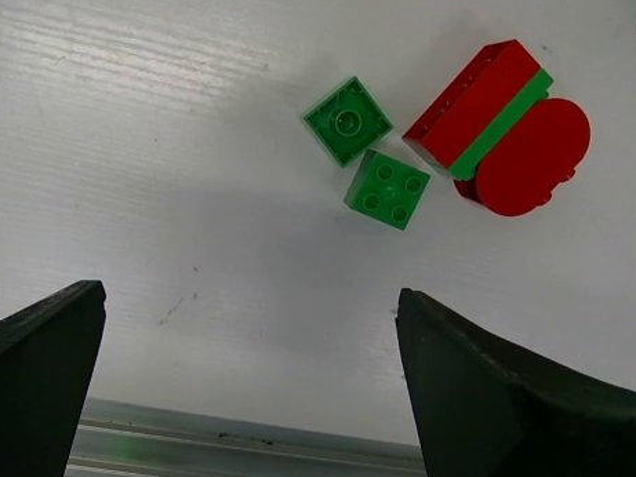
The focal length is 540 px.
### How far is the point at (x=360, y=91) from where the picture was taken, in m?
0.265

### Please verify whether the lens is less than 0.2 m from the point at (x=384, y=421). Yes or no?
no

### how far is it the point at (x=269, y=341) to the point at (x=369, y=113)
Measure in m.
0.137

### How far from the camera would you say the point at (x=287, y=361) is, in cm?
31.5

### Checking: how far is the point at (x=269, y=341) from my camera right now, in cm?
31.0

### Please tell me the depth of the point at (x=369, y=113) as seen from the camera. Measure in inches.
10.6

